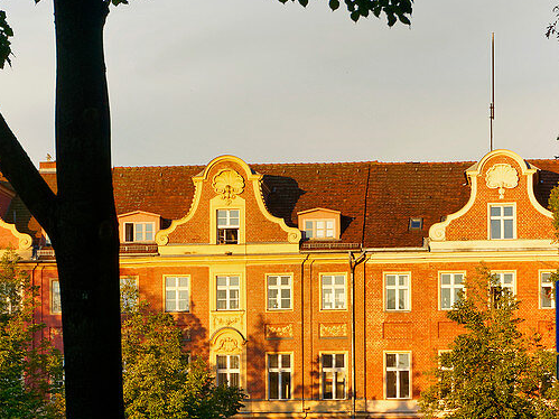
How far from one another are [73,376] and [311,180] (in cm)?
5949

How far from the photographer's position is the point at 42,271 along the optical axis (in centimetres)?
6430

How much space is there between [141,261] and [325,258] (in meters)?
8.18

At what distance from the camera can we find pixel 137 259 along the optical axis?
62.8m

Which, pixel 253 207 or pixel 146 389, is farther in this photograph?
pixel 253 207

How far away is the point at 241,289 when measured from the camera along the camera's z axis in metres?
62.6

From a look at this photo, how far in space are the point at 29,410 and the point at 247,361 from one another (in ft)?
38.2

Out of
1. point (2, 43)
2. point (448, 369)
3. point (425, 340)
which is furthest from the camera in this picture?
point (425, 340)

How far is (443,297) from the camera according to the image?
202ft

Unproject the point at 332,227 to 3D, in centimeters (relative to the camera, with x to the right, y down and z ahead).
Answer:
(236, 83, 6346)

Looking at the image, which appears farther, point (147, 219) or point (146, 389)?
point (147, 219)

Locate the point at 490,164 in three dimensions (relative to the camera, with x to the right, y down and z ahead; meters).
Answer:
(9.06, -1.95, 61.22)

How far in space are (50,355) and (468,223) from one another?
772 inches

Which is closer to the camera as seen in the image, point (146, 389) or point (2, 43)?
point (2, 43)

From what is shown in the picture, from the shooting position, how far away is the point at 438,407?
49.2 metres

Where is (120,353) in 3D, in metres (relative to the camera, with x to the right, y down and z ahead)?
(-0.90, 0.82, 7.97)

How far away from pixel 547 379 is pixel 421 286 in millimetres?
13723

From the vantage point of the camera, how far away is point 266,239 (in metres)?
62.7

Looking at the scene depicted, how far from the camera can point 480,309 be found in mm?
49684

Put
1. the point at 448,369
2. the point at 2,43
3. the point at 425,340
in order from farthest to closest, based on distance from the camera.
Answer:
the point at 425,340
the point at 448,369
the point at 2,43

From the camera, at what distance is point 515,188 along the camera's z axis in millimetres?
61126

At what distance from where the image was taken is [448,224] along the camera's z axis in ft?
202

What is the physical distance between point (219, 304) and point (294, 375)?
4600 mm
